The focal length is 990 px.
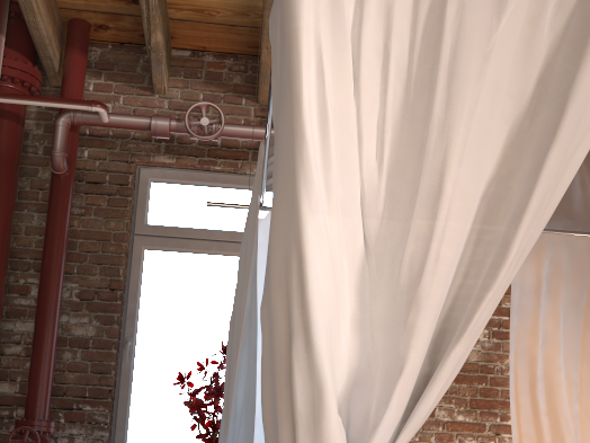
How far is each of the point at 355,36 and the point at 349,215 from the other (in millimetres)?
382

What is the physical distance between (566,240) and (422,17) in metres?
2.46

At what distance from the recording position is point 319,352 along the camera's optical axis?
1.88 m

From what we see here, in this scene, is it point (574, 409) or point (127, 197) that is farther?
point (127, 197)

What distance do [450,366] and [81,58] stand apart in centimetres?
410

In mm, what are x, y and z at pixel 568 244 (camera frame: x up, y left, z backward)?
(-98, -1211, -4357)

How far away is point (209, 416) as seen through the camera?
5.11m

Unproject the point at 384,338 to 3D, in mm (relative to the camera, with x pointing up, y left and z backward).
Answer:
(-235, -181, -1978)

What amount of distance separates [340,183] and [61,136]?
3.51 m

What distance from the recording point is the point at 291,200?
1.99m

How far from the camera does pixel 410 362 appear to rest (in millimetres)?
1910

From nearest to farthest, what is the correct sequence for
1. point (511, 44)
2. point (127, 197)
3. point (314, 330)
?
point (314, 330) < point (511, 44) < point (127, 197)

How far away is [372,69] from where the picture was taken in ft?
6.94

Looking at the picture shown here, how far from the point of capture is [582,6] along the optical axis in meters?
2.17

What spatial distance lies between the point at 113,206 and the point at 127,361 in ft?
2.82

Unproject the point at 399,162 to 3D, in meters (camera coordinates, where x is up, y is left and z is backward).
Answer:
(0.12, -0.22, -2.09)

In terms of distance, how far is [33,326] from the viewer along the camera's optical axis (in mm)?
5405

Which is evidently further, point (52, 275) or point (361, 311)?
point (52, 275)

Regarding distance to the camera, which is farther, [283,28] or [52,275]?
[52,275]

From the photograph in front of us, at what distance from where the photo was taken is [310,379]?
189 cm

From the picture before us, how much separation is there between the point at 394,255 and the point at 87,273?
3.71 meters

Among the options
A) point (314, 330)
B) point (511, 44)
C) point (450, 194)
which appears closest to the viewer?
point (314, 330)

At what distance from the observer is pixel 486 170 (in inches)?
82.0
